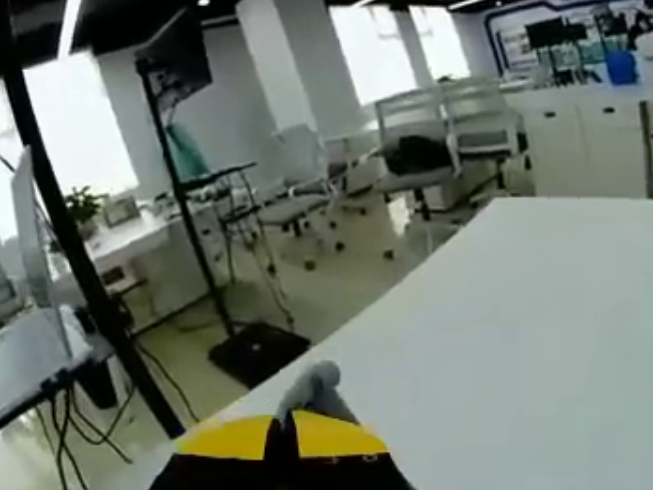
- the spot at (488,109) z distance from camera: 2.39 m
- proximity winner the spot at (374,44) vs the spot at (475,190): the spot at (475,190)
- measured depth of the spot at (316,72): 4.04 m
- foreground pick, the spot at (567,432) vs the spot at (194,413): the spot at (567,432)
- estimated depth of the spot at (306,42): 3.96 m
